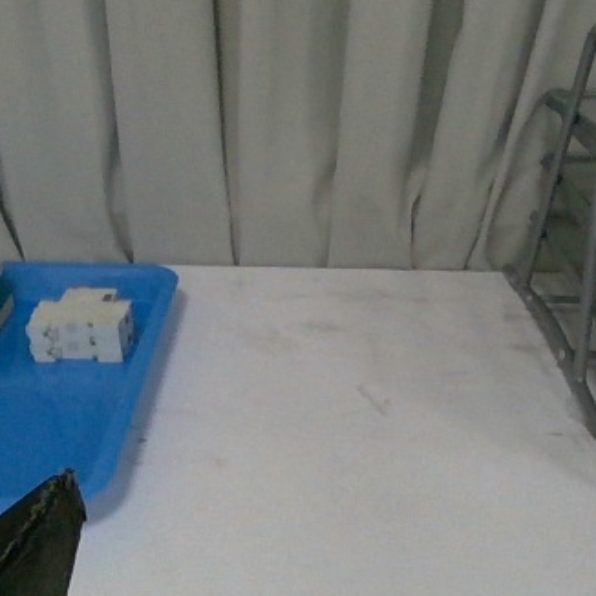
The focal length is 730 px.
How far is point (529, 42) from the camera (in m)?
0.627
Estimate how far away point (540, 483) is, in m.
0.488
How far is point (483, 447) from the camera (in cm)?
52.0
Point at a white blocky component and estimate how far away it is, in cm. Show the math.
Pixel: (85, 326)
Edges: (28, 325), (132, 325)
Size in pixels = 132 - 28 = 104 px
Physical size ≈ 8.2 cm
Depth = focal length * physical size / size in pixels = 730 * 8.2 / 104 = 57.6 cm
